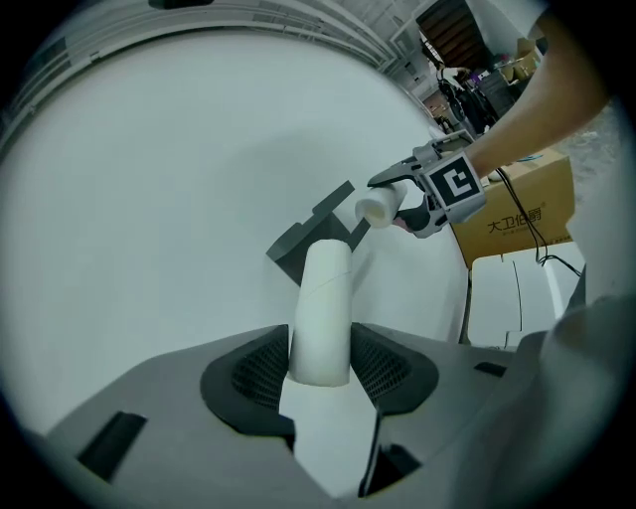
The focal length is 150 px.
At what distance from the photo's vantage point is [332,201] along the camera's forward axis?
0.234 m

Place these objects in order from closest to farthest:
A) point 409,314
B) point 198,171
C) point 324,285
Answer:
point 324,285 < point 198,171 < point 409,314

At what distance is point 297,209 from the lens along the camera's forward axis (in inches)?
11.91

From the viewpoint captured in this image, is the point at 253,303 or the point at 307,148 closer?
the point at 253,303

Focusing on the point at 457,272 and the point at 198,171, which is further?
the point at 457,272

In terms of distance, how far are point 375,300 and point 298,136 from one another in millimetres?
477

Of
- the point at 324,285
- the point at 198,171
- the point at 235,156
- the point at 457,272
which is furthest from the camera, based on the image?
the point at 457,272

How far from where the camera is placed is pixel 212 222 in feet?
0.736

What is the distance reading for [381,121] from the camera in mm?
636

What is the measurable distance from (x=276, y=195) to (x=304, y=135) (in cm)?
22.1

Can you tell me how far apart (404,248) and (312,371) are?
48.7cm

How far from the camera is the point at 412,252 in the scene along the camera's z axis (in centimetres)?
48.0

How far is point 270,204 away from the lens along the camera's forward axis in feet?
0.913

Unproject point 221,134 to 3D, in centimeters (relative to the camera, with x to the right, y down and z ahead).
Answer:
(-21.8, -26.4, 24.9)

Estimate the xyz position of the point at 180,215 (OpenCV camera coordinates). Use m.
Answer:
(-0.237, -0.064, 0.200)

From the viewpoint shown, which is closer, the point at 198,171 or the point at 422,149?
the point at 422,149

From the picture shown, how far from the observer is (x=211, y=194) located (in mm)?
229

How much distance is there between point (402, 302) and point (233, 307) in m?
0.447

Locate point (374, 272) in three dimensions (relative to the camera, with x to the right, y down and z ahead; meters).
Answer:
(0.144, 0.053, 0.373)

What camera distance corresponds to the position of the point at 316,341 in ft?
0.287

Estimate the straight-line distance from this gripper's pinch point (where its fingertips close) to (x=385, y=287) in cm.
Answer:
32.6

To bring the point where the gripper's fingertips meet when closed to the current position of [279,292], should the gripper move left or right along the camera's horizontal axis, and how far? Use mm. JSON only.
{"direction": "left", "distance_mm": 77}

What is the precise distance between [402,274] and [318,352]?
1.428 feet

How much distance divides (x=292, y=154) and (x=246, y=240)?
0.236 m

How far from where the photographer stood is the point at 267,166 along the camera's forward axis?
28.8 cm

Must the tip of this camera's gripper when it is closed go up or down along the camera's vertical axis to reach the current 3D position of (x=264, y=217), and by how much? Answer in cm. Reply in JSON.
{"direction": "up", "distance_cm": 12.0}

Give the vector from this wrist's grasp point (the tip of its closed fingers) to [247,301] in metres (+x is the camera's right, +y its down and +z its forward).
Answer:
(-0.126, 0.030, 0.122)
